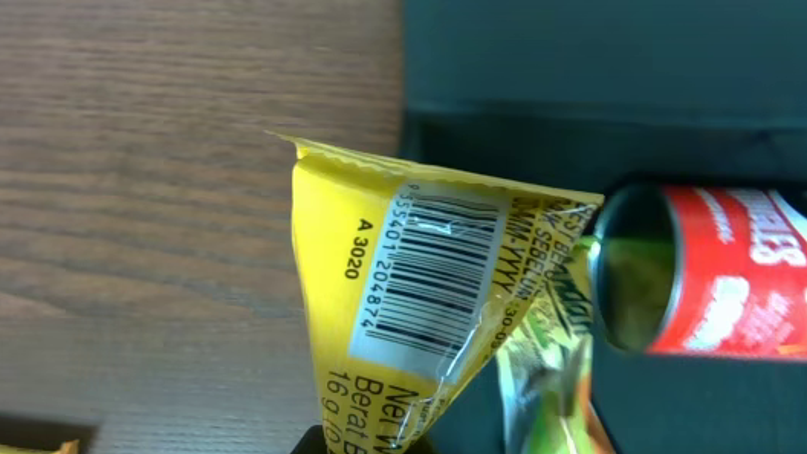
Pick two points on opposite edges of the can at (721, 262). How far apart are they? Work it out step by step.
Real size ≈ 6.0 cm
Edge pixels: (717, 355), (726, 188)
Size in the image = sqrt((726 - 717)^2 + (355 - 188)^2) = 167 px
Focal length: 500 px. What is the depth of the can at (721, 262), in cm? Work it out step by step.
Depth = focal length * real size / size in the image = 500 * 6.0 / 167 = 18.0 cm
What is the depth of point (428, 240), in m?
0.080
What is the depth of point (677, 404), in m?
0.223
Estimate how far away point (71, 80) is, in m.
0.246
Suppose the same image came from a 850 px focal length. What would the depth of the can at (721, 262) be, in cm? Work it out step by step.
Depth = focal length * real size / size in the image = 850 * 6.0 / 167 = 30.5 cm
